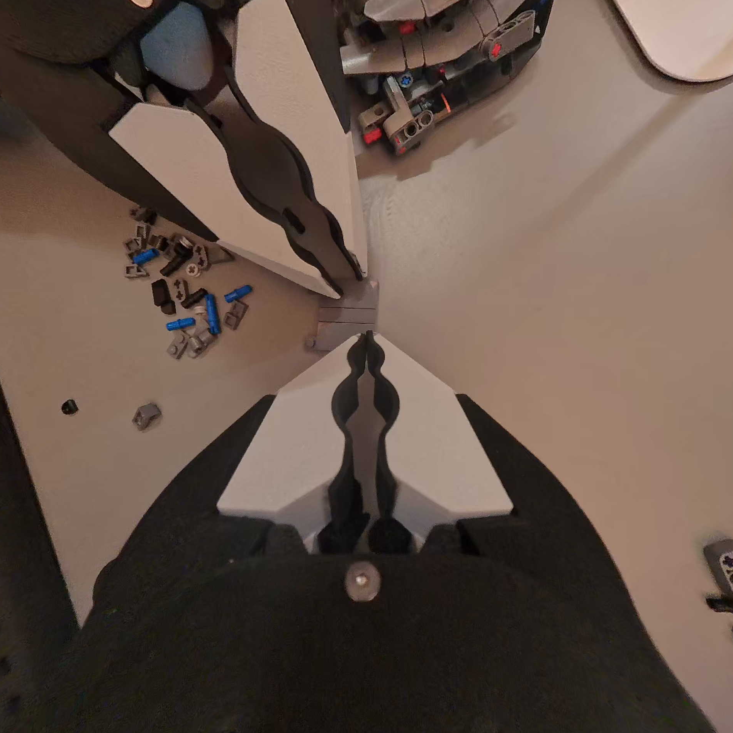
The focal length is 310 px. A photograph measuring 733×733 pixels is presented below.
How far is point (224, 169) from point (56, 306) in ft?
0.60

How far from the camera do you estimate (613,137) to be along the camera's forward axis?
0.527 feet

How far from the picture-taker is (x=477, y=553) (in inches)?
2.27

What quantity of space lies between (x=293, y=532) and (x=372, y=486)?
0.385ft

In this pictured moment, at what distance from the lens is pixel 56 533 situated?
0.20m

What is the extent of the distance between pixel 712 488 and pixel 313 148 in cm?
23.1

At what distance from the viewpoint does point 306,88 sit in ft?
0.34

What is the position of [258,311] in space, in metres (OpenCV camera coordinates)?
(-0.064, -0.032, 0.184)

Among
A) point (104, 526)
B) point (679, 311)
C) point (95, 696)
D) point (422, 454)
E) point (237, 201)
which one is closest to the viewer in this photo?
point (95, 696)

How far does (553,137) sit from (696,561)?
221 millimetres

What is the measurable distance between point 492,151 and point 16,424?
1.103 feet

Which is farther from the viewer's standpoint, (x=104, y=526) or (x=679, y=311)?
(x=104, y=526)

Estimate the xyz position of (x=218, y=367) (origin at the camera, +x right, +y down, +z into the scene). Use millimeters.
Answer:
(-89, 1, 186)

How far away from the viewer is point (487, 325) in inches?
6.52

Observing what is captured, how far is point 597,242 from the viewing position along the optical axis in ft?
0.52

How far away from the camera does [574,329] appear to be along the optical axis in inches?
6.27

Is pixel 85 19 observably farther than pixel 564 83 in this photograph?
No

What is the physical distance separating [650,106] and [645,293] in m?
0.10

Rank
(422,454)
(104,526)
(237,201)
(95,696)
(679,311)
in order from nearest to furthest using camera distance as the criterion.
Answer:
(95,696)
(422,454)
(237,201)
(679,311)
(104,526)

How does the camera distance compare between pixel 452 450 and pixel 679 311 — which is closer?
pixel 452 450

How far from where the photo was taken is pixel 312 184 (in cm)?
12.1

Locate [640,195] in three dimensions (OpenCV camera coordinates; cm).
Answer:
(13.9, -8.6, 15.8)

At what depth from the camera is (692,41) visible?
0.15m
